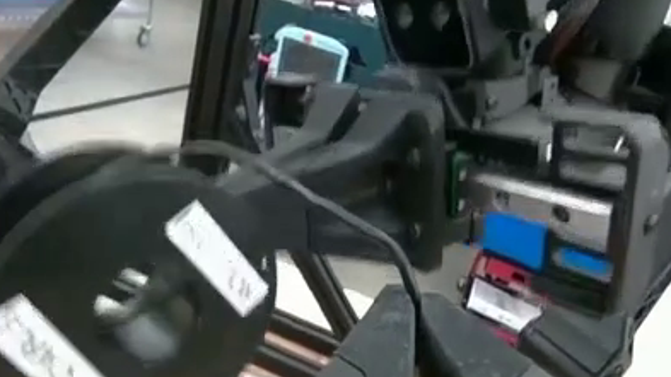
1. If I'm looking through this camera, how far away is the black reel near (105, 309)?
4.7 inches
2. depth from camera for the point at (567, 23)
8.2 inches
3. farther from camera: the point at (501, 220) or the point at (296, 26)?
the point at (296, 26)
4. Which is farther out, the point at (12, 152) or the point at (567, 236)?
the point at (12, 152)
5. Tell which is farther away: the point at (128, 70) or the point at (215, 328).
the point at (128, 70)
